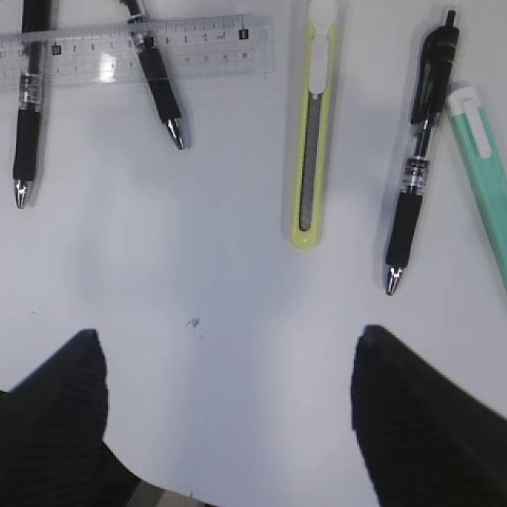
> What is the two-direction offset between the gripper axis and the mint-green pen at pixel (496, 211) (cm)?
13.8 cm to the right / 2.5 cm down.
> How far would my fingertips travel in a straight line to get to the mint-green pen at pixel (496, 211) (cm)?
19.7 cm.
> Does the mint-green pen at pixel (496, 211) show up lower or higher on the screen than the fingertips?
Higher.
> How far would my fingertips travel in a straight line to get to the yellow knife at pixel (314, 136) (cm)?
17.2 cm.
